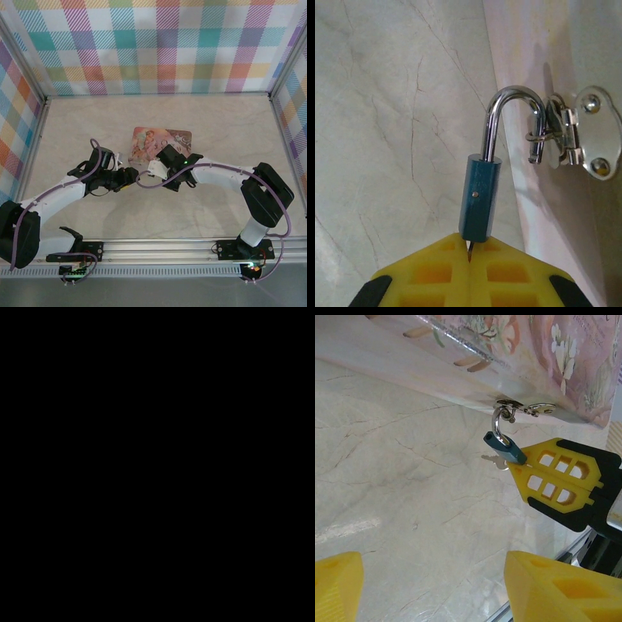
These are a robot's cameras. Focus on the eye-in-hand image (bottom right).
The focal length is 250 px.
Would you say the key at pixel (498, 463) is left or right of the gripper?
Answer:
right
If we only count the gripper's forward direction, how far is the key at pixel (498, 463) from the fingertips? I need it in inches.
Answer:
6.8 inches
